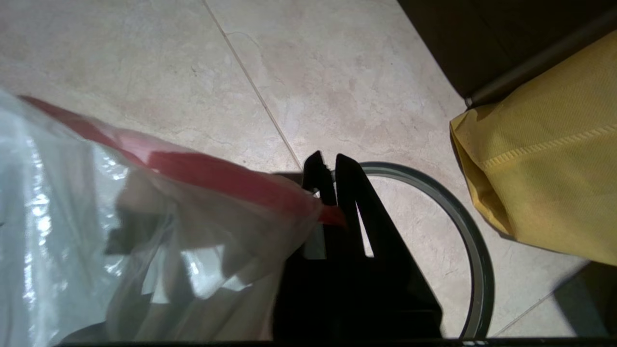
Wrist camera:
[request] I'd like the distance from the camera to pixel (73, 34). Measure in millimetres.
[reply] Pixel (73, 34) sits about 324 mm away.
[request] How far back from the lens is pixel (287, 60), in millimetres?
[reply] Its depth is about 344 mm.
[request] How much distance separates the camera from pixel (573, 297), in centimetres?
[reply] Its depth is about 35.5 cm.
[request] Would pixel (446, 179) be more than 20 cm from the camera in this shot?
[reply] Yes.
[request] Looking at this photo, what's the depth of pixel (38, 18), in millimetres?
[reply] Its depth is about 323 mm.
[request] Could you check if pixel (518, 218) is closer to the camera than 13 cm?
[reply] No.
